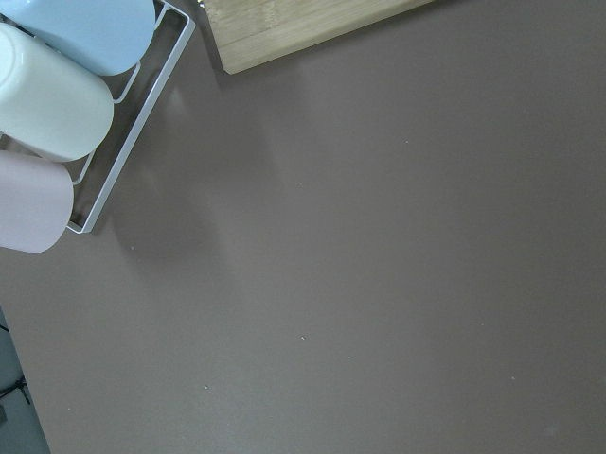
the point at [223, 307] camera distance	41.9 cm
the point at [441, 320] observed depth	39.1 cm
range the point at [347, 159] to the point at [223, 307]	18.1 cm
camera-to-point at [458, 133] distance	37.6 cm
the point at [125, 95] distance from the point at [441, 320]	35.4 cm
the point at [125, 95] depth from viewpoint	40.8 cm
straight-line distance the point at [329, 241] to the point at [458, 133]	14.5 cm
